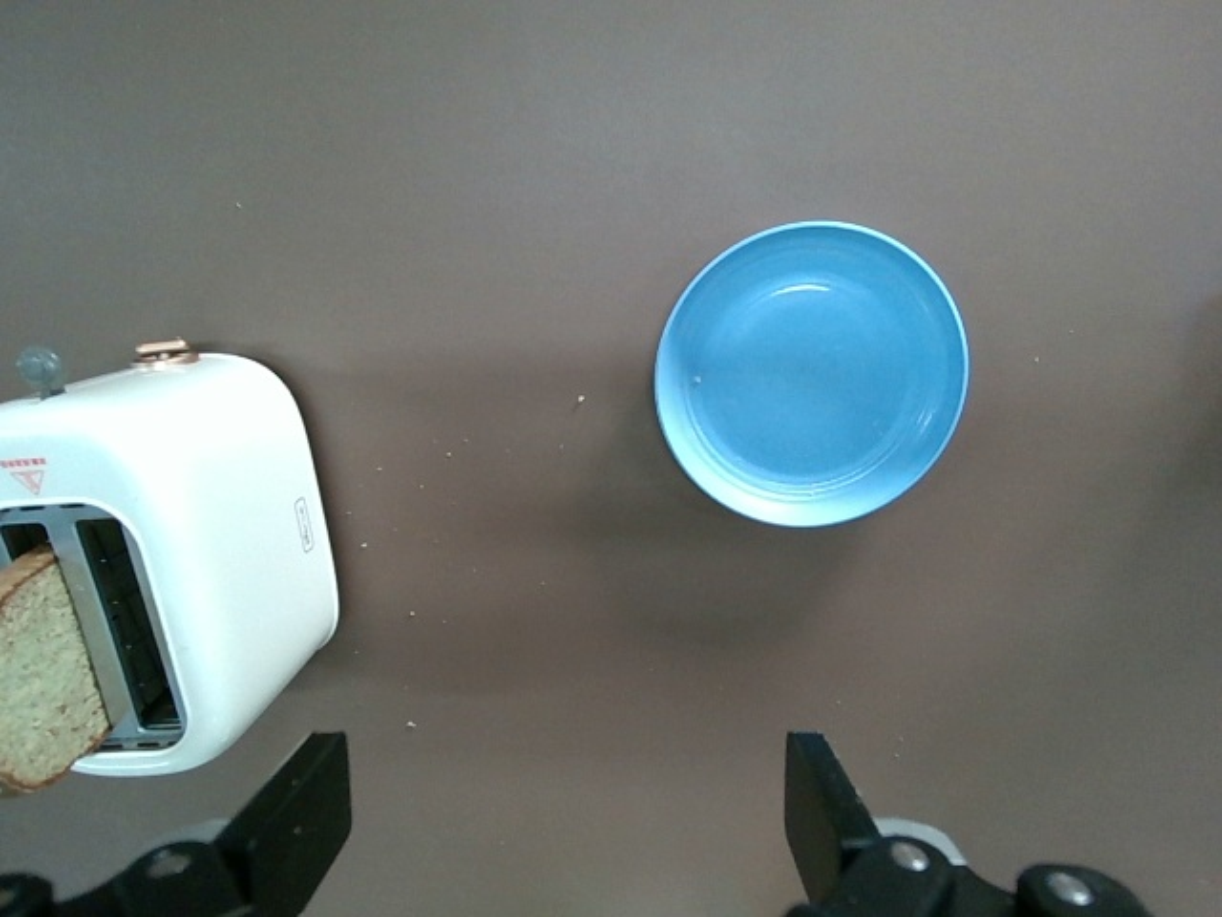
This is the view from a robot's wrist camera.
Judging by the image, how wide do you think the blue plate at column 812, row 373 is?
Options: 294 millimetres | 132 millimetres | 197 millimetres
=> 197 millimetres
Compare the blue plate at column 812, row 373 with the bread slice at column 52, row 711: which one is closer to the camera?
Options: the bread slice | the blue plate
=> the bread slice
How far does the toaster at column 163, row 472 lie from the point of view of this shot?
Options: 2444 millimetres | 1311 millimetres | 704 millimetres | 377 millimetres
=> 377 millimetres
